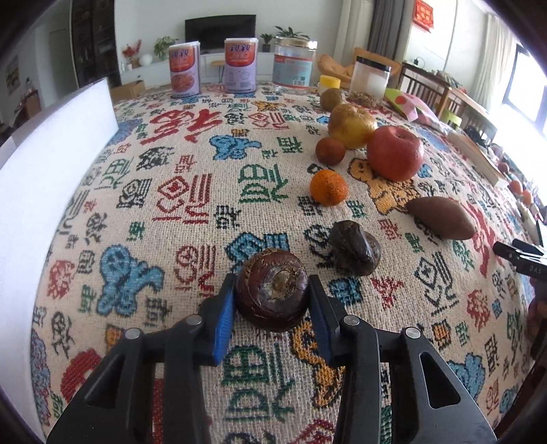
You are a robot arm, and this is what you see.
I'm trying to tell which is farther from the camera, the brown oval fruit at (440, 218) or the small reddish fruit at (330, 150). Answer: The small reddish fruit.
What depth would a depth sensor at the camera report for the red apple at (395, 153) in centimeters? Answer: 18.1cm, roughly.
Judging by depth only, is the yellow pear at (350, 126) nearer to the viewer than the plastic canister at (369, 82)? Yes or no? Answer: Yes.
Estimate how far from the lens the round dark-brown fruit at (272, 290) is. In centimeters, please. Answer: About 9.8cm.
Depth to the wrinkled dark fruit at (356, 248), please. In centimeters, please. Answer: Around 11.6cm.
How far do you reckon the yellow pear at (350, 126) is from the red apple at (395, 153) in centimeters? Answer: About 6.3cm, straight-line.
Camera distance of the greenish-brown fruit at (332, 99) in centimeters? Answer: It's roughly 30.4cm from the lens.
